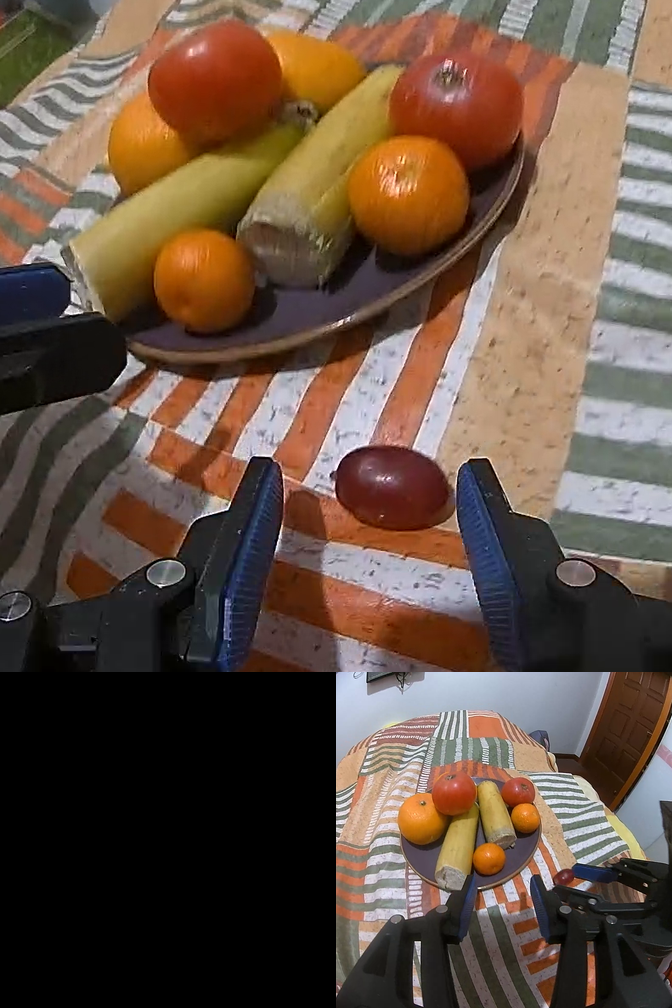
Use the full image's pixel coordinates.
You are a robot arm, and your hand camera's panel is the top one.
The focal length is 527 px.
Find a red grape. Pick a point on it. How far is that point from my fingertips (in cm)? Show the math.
Where the fingertips would meet: pixel (369, 492), depth ≈ 12.9 cm
Red grape: pixel (394, 487), depth ≈ 11.9 cm
Forward = object depth - fingertip depth = 11.9 - 12.9 = -1.0 cm
Right of the fingertips ≈ 0.6 cm
Down from the fingertips ≈ -0.4 cm
Total distance = √(forward² + right² + down²) = √((-1.0)² + 0.6² + (-0.4)²) = 1.2 cm
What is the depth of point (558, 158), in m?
0.188
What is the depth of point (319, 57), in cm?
20.2
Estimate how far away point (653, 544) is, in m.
0.105
